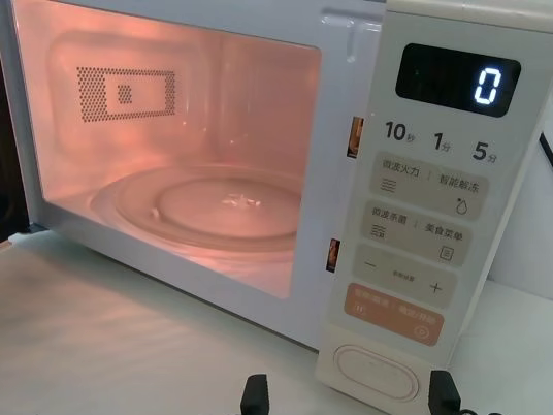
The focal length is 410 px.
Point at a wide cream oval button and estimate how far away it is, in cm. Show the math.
Location: (361, 365)
Edges: (334, 353), (417, 390)
Size in pixels = sqrt((417 - 334)**2 + (390 - 353)**2) = 91 px
Real size ~ 5.7 cm
Distance = focal length * real size / size in pixels = 410 * 5.7 / 91 = 25.7 cm
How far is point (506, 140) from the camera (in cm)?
18.5
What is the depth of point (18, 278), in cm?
35.9
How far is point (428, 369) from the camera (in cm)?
24.4
